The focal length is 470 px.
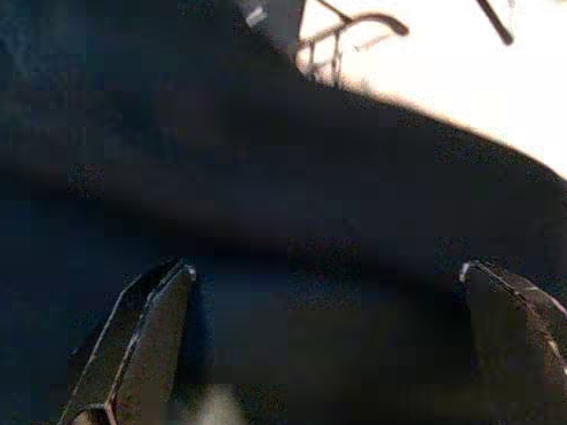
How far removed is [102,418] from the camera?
0.07 metres

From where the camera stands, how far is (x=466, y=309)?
112 millimetres

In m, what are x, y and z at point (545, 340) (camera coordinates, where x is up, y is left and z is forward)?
(-0.022, -0.045, 0.078)

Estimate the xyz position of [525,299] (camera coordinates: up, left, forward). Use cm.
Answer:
(-1.7, -4.6, 8.7)

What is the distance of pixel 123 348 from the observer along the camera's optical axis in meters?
0.08

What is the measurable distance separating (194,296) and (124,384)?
38mm

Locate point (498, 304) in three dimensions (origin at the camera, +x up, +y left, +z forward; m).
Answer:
(-0.019, -0.045, 0.095)

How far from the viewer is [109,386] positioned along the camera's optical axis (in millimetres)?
69

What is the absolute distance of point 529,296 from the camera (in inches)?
3.43

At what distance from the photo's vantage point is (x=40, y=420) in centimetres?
6.3

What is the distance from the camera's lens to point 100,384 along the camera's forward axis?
0.07 metres

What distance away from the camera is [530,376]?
8.2 centimetres

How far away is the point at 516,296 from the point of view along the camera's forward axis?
0.09m
